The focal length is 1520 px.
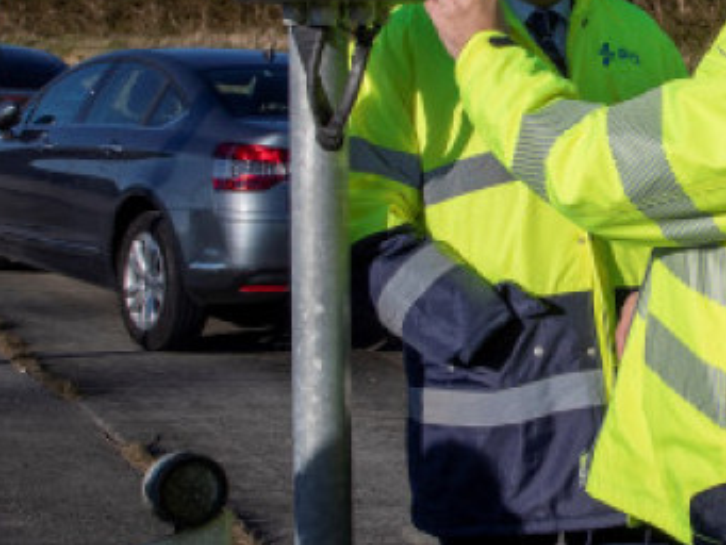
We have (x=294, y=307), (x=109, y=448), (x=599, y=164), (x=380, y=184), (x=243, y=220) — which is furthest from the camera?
(x=243, y=220)

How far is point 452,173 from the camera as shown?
283 cm

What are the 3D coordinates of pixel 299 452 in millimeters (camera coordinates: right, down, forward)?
(-95, 276, 2410)

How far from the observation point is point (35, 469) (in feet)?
19.0

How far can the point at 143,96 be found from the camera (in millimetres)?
8807

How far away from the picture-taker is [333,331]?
7.84 ft

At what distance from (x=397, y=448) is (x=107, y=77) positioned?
4.01 meters

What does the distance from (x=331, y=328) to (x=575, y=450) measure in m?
0.61

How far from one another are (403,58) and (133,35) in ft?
112

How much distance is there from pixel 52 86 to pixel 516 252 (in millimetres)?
7770

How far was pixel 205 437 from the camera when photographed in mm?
6270

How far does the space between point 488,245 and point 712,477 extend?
0.82m

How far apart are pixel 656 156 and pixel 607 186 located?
0.28 ft

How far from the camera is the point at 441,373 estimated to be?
111 inches

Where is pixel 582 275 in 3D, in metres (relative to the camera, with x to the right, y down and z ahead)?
(0.40, 0.01, 2.77)

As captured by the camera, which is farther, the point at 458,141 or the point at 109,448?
the point at 109,448

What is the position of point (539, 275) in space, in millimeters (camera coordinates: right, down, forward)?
(320, 7, 2753)

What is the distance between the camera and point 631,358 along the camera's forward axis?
2.28 m

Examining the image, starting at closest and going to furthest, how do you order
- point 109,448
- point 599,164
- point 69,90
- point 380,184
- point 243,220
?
point 599,164 < point 380,184 < point 109,448 < point 243,220 < point 69,90

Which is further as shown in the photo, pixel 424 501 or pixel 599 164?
pixel 424 501

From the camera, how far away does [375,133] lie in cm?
284

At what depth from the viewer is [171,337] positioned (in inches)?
318

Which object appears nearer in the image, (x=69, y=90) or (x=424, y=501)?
(x=424, y=501)
